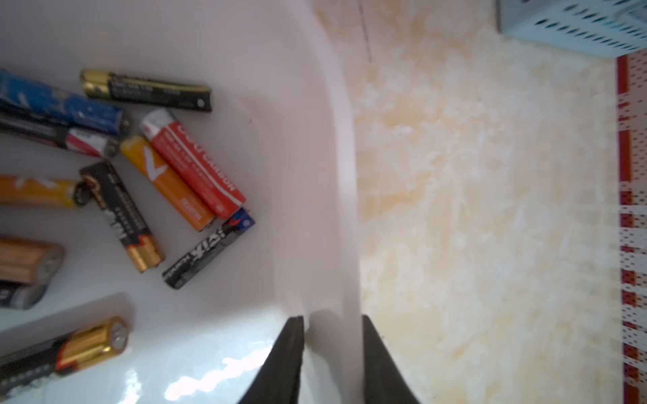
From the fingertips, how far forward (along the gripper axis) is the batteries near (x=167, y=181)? 26 millimetres
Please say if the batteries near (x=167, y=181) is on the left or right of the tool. left
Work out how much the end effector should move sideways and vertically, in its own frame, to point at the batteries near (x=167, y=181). left: 67 millimetres / up: 51 millimetres
